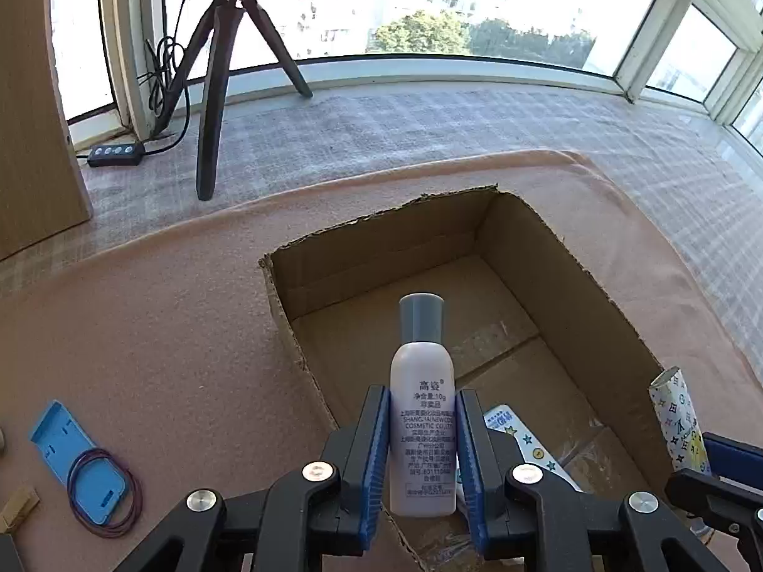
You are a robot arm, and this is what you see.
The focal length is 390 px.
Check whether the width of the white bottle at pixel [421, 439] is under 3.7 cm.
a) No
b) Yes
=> b
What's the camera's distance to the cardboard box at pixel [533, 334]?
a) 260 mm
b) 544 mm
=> a
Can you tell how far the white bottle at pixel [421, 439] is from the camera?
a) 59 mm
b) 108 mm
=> b
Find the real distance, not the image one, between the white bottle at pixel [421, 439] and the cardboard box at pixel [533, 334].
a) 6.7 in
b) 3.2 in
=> a
